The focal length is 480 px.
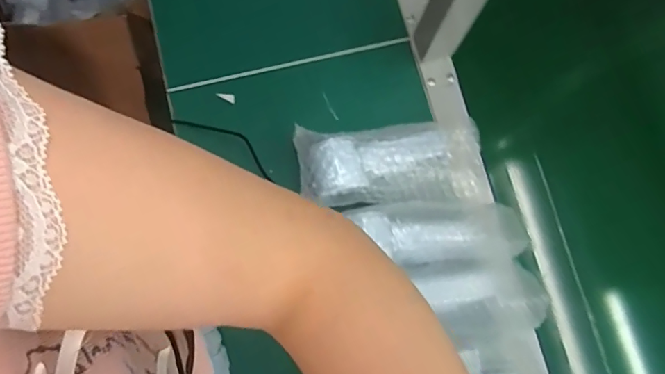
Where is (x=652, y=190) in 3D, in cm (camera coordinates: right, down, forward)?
(60.9, 0.7, 91.8)

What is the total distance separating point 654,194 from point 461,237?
0.66 metres

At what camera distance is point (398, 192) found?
510 millimetres

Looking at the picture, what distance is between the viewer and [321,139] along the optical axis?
1.669 ft

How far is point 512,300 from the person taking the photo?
18.45 inches

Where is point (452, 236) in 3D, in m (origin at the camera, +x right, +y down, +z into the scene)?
(0.118, 0.048, 0.472)

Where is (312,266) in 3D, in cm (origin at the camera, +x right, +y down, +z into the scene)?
(-0.8, 3.3, 20.3)

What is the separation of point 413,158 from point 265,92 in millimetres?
209

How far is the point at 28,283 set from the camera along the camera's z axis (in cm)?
12.1

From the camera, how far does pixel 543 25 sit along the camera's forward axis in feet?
3.27

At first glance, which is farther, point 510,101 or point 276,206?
point 510,101

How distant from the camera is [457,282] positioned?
50.2cm

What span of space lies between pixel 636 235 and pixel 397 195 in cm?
65.0

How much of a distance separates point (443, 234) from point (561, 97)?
721mm

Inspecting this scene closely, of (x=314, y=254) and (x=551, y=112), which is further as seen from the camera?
(x=551, y=112)

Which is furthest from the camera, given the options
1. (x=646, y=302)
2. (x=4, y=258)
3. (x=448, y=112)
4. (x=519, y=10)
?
(x=519, y=10)

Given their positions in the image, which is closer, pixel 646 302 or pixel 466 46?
pixel 646 302

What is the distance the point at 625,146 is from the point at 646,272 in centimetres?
25.3

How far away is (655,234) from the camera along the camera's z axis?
2.912 feet

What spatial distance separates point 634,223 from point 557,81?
32.8cm

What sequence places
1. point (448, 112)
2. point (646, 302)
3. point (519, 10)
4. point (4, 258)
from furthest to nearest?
point (519, 10), point (646, 302), point (448, 112), point (4, 258)

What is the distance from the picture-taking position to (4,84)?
0.13 m

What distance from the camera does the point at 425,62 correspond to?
57.2 centimetres
